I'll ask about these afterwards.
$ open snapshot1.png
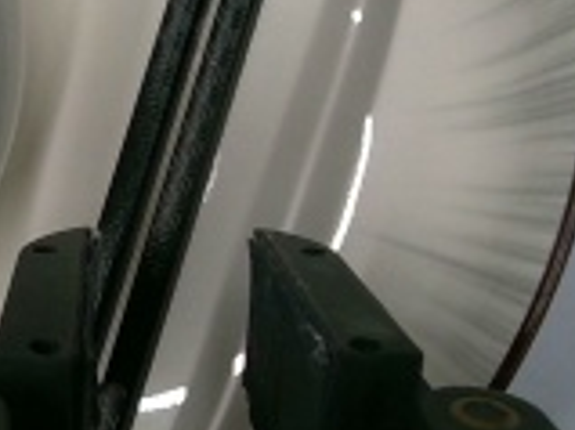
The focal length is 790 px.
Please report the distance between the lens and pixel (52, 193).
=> 14.3 cm
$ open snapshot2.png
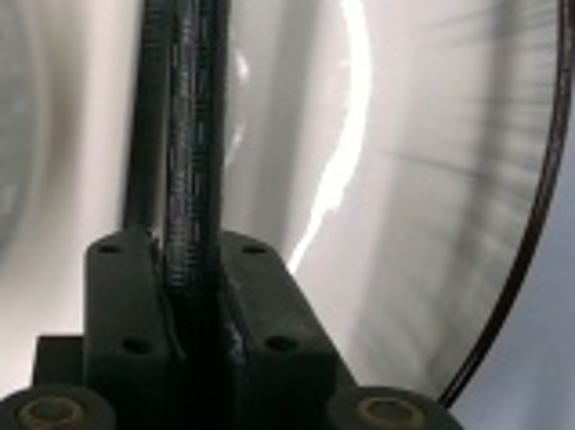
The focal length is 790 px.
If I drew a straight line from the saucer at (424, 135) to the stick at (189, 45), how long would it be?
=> 5.1 cm
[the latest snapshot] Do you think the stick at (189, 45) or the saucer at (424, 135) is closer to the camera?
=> The stick
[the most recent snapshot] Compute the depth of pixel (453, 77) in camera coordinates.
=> 12.8 cm
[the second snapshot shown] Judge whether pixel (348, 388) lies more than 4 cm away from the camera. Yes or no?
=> Yes
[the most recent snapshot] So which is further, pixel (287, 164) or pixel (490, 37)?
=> Pixel (287, 164)
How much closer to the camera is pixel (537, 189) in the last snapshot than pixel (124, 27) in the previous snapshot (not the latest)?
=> 2.9 cm
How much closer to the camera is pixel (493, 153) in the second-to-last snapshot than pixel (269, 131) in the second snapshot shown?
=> 3.0 cm
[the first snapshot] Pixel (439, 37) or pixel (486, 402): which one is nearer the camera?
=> Pixel (486, 402)
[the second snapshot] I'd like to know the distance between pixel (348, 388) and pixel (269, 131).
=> 7.3 cm
